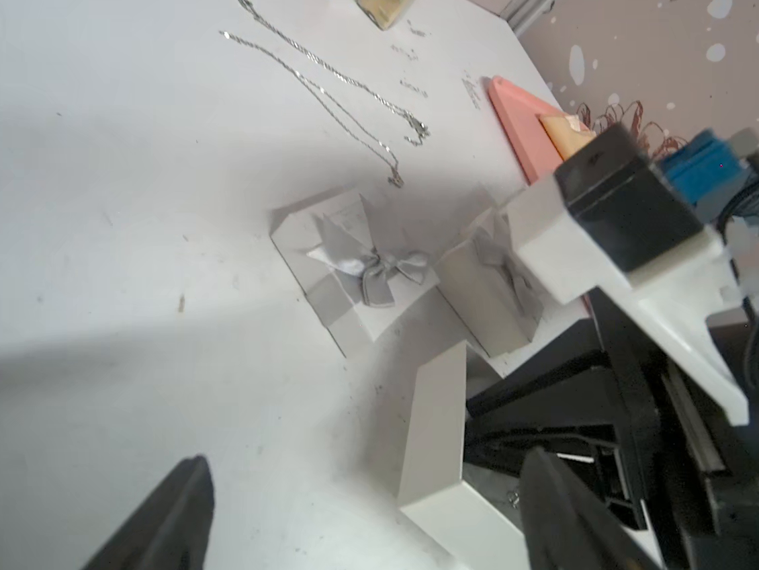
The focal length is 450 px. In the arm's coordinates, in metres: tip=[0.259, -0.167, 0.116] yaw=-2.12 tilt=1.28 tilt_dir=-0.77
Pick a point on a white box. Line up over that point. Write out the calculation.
White box: at (356, 322)
Going straight down, the gripper lands at: (189, 551)
Gap right in the image ≈ 0.053 m
Gap up in the image ≈ 0.091 m
Image right, in the arm's axes = (cos(yaw), sin(yaw)) = (cos(-2.12), sin(-2.12)) = (-0.522, -0.853)
Image up, in the arm's axes = (-sin(yaw), cos(yaw)) = (0.853, -0.522)
Move = gap right × image right + gap up × image up = 0.053 × (-0.522, -0.853) + 0.091 × (0.853, -0.522) = (0.050, -0.093) m
Goal = tip + move = (0.259, -0.167) + (0.050, -0.093) = (0.309, -0.260) m
Length of the move = √(0.050² + (-0.093)²) = 0.106 m
Lined up before moving (within 0.02 m)? 0.106 ≥ 0.02, so no
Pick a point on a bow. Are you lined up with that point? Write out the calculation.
Bow: at (491, 247)
Going straight down, the gripper lands at: (189, 551)
Gap right in the image ≈ 0.146 m
Gap up in the image ≈ 0.166 m
Image right, in the arm's axes = (cos(yaw), sin(yaw)) = (cos(-2.12), sin(-2.12)) = (-0.522, -0.853)
Image up, in the arm's axes = (-sin(yaw), cos(yaw)) = (0.853, -0.522)
Move = gap right × image right + gap up × image up = 0.146 × (-0.522, -0.853) + 0.166 × (0.853, -0.522) = (0.065, -0.211) m
Goal = tip + move = (0.259, -0.167) + (0.065, -0.211) = (0.324, -0.378) m
Length of the move = √(0.065² + (-0.211)²) = 0.221 m
Lined up (within 0.02 m)? 0.221 ≥ 0.02, so no
